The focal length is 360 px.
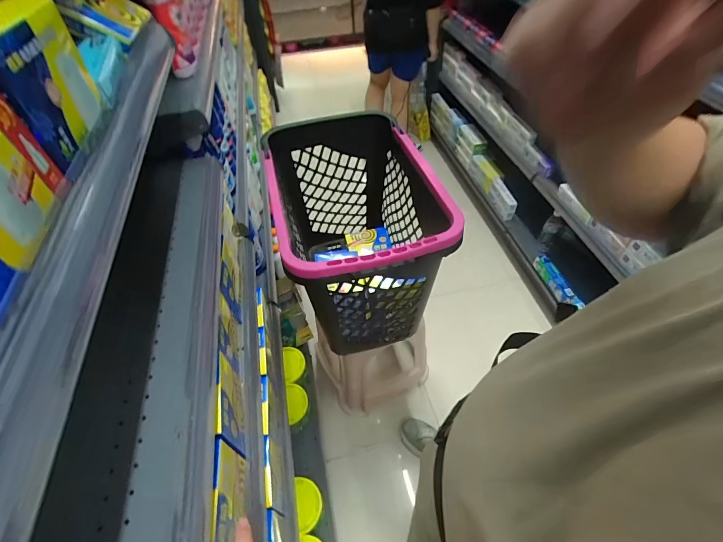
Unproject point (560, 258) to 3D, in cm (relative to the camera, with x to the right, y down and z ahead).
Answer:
(91.8, -5.9, 167.9)

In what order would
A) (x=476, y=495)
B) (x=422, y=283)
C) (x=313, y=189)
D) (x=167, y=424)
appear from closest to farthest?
(x=476, y=495) → (x=167, y=424) → (x=422, y=283) → (x=313, y=189)

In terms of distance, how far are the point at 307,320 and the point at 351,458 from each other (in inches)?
20.50

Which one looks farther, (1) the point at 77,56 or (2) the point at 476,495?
(1) the point at 77,56

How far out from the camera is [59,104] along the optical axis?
0.933 feet

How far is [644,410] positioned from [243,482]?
53.1 centimetres

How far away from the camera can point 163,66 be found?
507mm

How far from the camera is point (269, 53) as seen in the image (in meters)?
2.054

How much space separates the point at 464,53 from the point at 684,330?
7.603ft

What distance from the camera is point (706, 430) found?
6.47 inches

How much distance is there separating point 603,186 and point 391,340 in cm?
80.8

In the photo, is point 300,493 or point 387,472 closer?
point 300,493

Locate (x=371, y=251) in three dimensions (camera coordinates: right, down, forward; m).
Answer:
(0.031, -0.062, 1.131)

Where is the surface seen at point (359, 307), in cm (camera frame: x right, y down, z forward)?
(-0.4, 8.5, 84.3)

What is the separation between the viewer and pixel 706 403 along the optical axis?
17.2cm

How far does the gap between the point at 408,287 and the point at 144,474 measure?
0.594 metres

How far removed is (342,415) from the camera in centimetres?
135.4

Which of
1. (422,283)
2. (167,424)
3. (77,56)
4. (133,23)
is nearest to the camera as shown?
(77,56)

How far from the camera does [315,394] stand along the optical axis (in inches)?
52.59

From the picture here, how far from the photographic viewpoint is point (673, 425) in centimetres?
17.8

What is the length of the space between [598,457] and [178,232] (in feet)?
2.007

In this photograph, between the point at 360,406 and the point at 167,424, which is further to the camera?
the point at 360,406

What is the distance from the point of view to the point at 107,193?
1.081 feet
